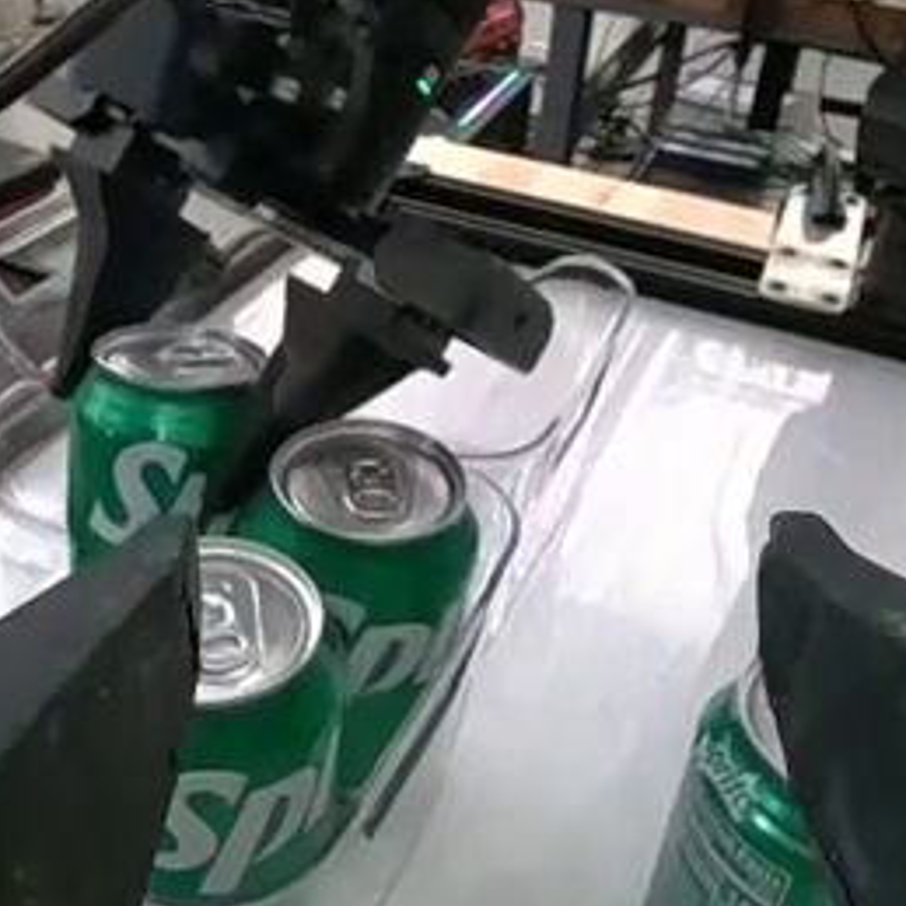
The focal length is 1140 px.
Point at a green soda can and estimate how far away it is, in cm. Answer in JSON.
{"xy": [253, 813], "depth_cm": 25.3}
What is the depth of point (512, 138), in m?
1.987
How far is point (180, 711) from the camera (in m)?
0.098
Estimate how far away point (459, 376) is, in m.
0.599
